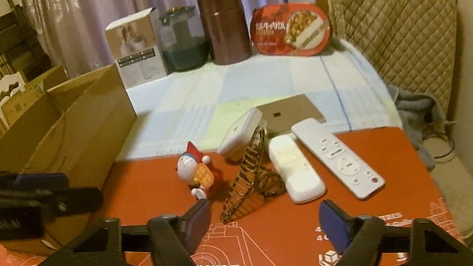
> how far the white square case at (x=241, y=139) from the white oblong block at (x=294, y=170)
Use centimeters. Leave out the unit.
7.4
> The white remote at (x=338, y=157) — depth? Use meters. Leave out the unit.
0.303
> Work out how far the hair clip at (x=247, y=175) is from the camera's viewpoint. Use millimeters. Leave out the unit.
278
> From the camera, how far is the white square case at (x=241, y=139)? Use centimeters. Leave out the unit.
31.4
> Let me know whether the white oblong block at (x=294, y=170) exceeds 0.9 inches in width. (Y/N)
Y
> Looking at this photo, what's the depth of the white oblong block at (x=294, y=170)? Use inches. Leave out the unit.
11.8
